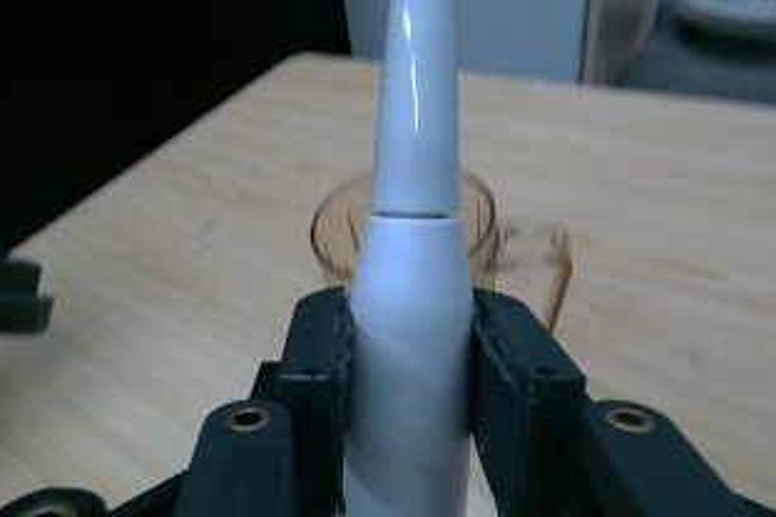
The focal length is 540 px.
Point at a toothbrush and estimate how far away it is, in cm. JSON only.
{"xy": [409, 297], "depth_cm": 8.8}
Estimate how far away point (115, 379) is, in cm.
33.1
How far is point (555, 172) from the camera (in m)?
0.388
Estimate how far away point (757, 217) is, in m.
0.321
